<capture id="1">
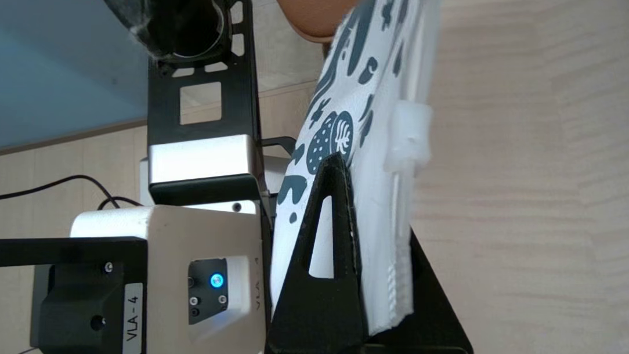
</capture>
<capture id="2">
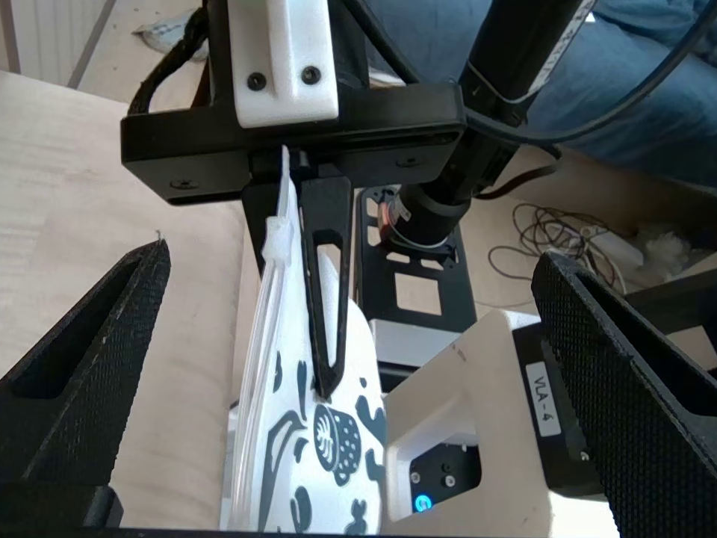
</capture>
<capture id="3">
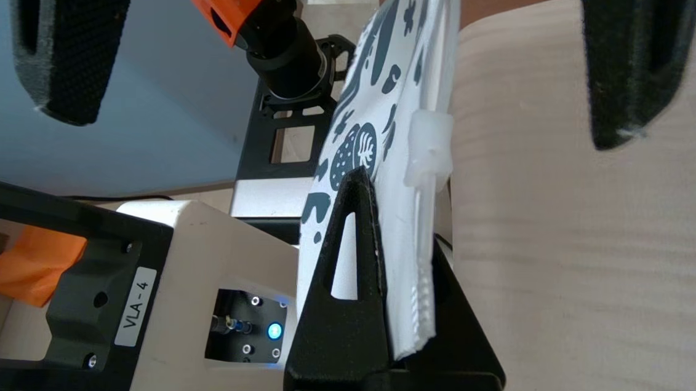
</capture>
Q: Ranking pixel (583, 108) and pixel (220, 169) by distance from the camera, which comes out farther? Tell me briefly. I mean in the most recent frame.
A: That's pixel (220, 169).
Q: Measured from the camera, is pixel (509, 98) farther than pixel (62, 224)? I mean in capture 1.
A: no
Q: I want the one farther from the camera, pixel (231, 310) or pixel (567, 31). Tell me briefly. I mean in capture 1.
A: Looks like pixel (231, 310).
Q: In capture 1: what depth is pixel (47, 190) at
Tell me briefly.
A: Estimated at 1.431 m.
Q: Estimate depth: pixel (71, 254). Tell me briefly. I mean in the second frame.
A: Roughly 0.284 m from the viewpoint.
